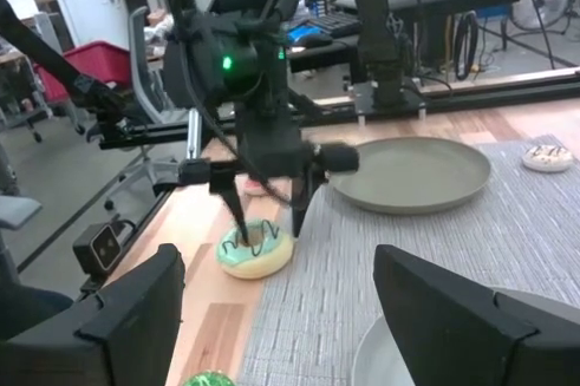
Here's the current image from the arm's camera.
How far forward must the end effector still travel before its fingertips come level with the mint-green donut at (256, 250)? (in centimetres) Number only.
25.6
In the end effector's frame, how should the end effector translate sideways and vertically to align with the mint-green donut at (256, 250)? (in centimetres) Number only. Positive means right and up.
(0.3, -13.9)
